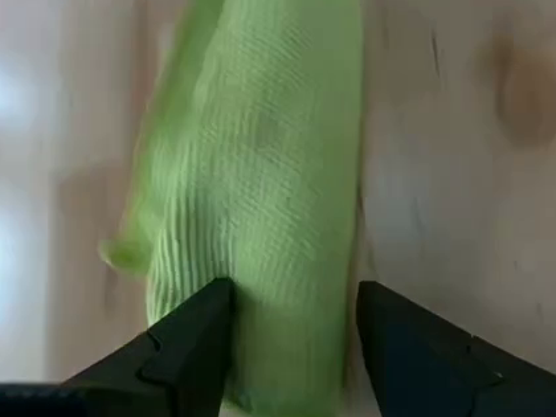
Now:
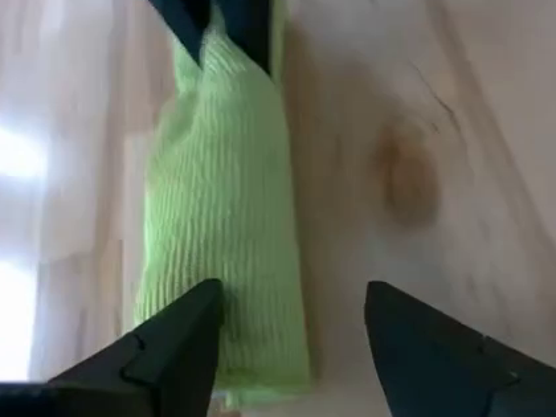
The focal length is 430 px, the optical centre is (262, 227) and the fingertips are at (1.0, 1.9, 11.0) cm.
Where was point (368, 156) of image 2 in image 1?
[477, 60]
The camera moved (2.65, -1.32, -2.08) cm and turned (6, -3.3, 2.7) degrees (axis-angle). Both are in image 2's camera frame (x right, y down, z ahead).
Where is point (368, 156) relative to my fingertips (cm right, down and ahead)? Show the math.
Same point in image 1: (477, 60)
Lens distortion: small
With the camera's turn undone = (477, 60) rotated by (-6, 3.3, -2.7) degrees = (493, 96)
Disparity in x = 493 - 368 = 125 px
Pixels from centre = 493 - 262 = 231 px
Depth = (focal length * move right - pixels from centre * move ahead) / disparity = (430 * 2.65 - 231 * (-2.08)) / 125 = (1139.5 - (-480.48)) / 125 = 1619.98 / 125 = 13.0 cm
Right of the camera = (x - centre x) * depth / focal length = (368 - 262) * 13.0 / 430 = 3.2 cm
Down from the camera = (y - centre y) * depth / focal length = (156 - 227) * 13.0 / 430 = -2.1 cm
Offset = (right, down, depth) - fingertips = (3.2, -2.1, 13.0) - (1.0, 1.9, 11.0) = (2.2, -4.0, 2.0) cm
Would closing now pinch that exact spot? no
